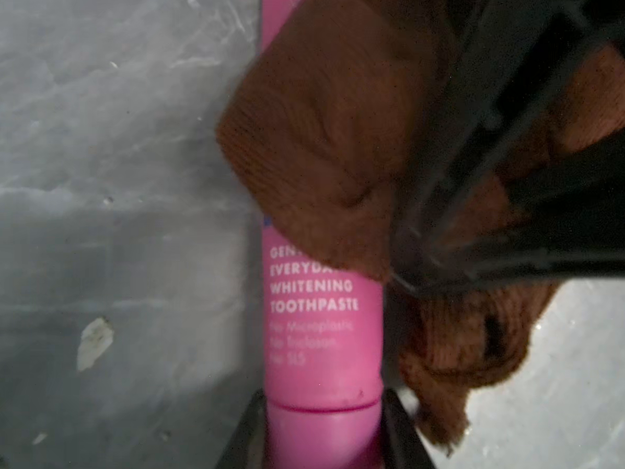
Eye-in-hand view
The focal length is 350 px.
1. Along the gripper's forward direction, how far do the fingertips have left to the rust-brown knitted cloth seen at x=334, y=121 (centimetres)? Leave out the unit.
2.2
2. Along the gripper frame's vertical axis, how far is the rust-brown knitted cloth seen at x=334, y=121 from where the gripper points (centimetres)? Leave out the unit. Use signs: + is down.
-6.7
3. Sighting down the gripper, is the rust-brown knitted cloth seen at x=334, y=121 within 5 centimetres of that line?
No
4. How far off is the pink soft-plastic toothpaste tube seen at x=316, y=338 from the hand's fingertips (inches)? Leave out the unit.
1.0
